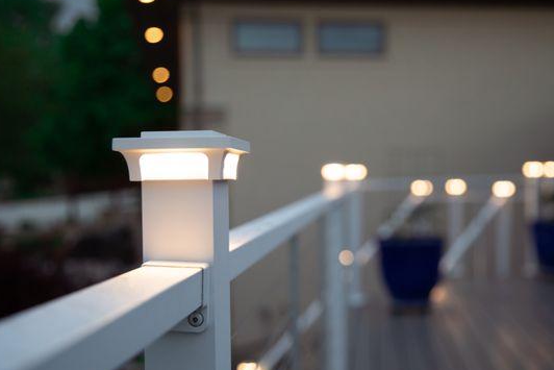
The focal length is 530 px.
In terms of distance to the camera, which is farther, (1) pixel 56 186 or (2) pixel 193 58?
(1) pixel 56 186

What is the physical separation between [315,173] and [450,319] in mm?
3565

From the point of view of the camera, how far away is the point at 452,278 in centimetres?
437

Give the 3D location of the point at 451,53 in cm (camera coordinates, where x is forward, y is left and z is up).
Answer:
(670, -221, 166)

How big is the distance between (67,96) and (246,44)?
25.0ft

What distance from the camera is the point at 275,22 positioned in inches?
256

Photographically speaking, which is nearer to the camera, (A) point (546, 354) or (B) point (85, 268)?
(A) point (546, 354)

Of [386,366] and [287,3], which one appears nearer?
[386,366]

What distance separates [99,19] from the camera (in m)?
12.9

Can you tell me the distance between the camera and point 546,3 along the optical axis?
6534mm

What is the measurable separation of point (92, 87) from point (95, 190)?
5.44 metres

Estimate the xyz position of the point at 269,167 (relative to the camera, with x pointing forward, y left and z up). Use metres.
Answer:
(6.61, 0.10, 0.22)

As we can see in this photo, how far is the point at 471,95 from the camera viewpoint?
264 inches

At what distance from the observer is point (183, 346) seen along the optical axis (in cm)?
60

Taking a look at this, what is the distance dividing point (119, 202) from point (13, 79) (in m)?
4.40

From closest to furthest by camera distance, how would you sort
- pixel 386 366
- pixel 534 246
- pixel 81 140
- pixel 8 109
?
pixel 386 366 < pixel 534 246 < pixel 81 140 < pixel 8 109

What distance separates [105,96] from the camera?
12463 mm

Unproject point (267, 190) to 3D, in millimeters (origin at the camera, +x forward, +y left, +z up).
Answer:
(6564, 122, -65)

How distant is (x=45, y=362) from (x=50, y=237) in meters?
10.4

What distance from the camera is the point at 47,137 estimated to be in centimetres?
1251

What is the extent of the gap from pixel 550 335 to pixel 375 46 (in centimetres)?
460

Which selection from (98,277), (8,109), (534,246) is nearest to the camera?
(534,246)

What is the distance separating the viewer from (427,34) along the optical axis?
6.68 m
